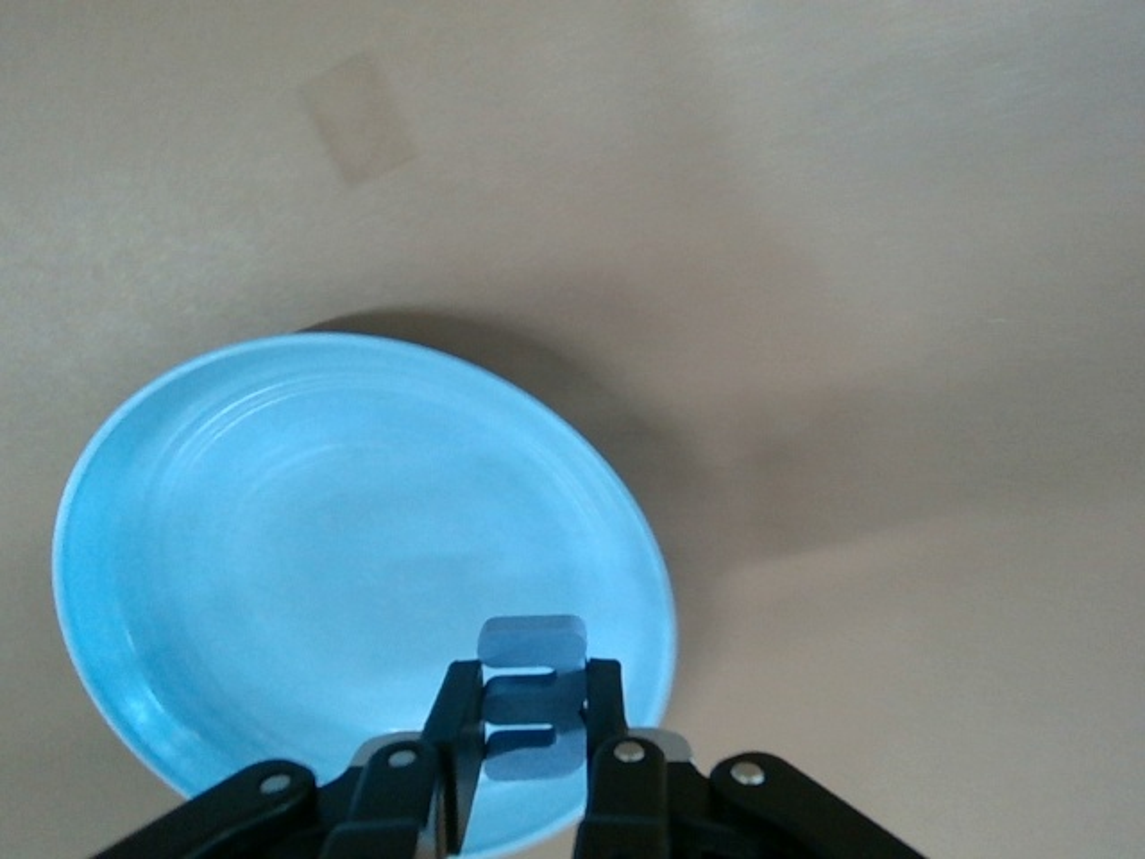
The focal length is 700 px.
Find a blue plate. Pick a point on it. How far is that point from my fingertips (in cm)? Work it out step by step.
Where the fingertips would meet: pixel (534, 699), depth ≈ 16.4 cm
Blue plate: pixel (296, 527), depth ≈ 22.9 cm
Forward = object depth − fingertip depth = 22.9 − 16.4 = 6.5 cm
Right of the fingertips ≈ -8.3 cm
Down from the fingertips ≈ -3.2 cm
Straight-line distance = √(forward² + right² + down²) = √(6.5² + (-8.3)² + (-3.2)²) = 11.0 cm
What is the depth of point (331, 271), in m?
0.206
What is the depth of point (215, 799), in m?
0.105
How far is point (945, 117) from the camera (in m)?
0.186
